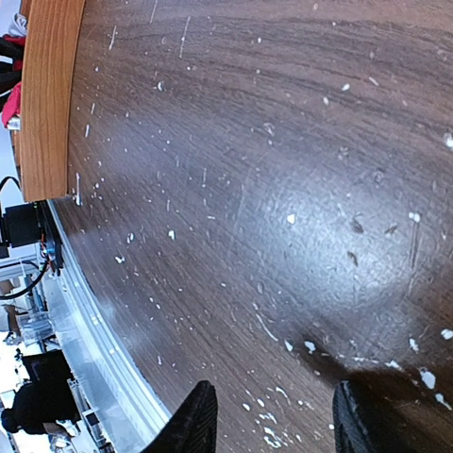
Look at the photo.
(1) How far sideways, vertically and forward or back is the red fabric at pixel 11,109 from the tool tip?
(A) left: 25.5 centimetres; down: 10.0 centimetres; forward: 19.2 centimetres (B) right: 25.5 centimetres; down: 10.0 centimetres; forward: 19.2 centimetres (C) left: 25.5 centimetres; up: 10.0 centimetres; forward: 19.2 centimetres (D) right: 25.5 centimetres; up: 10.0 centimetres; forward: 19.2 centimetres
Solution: (C)
